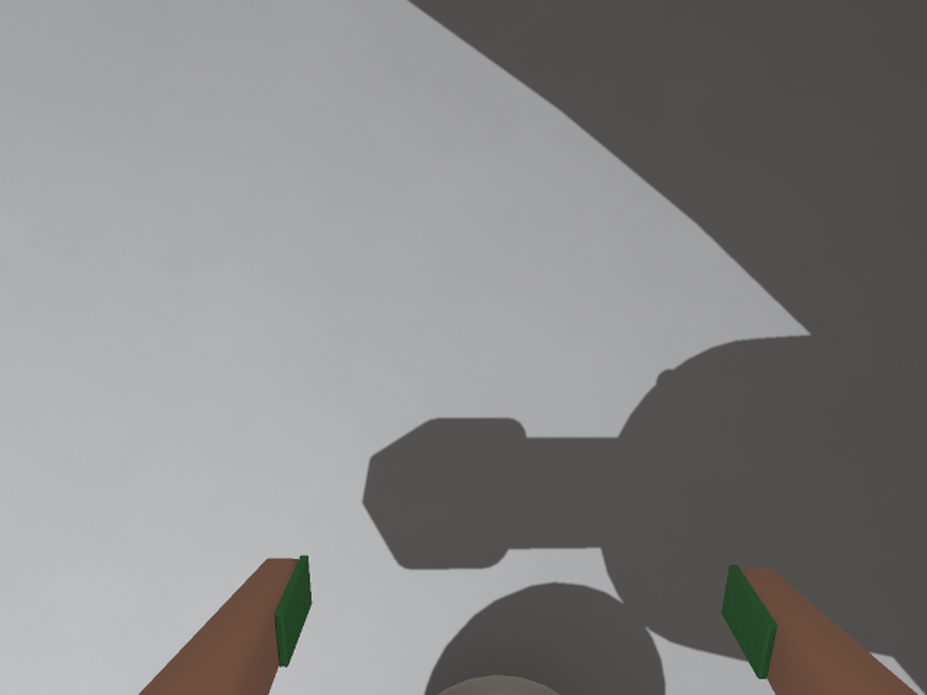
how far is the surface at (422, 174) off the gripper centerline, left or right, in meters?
0.025 meters left

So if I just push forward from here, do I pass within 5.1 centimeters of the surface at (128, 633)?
Nope

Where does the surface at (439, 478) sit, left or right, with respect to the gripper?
Left

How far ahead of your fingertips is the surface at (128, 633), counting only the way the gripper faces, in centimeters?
~2.1 centimeters

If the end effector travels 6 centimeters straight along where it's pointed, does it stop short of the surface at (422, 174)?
Yep

